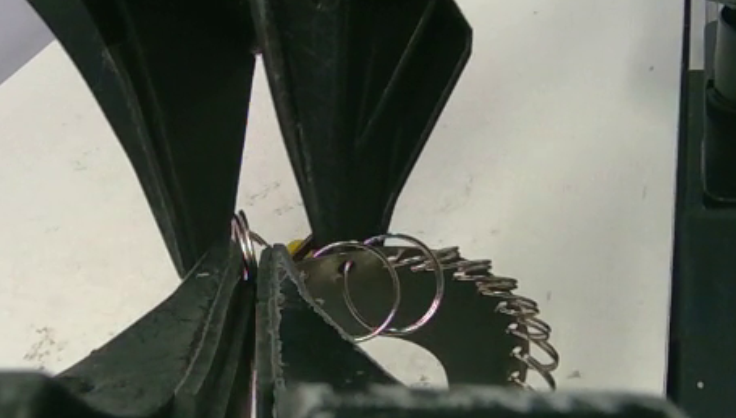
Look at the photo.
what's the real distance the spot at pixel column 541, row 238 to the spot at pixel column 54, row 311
roughly 31.7 centimeters
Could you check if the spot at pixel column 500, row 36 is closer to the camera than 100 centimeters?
yes
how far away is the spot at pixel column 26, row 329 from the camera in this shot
roughly 44.8 centimeters
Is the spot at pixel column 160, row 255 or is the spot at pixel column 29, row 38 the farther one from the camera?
the spot at pixel column 29, row 38
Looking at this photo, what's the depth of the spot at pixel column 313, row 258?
roughly 16.0 centimeters
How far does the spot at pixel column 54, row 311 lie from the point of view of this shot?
roughly 45.5 centimeters
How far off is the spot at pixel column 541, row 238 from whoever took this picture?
roughly 42.1 centimeters
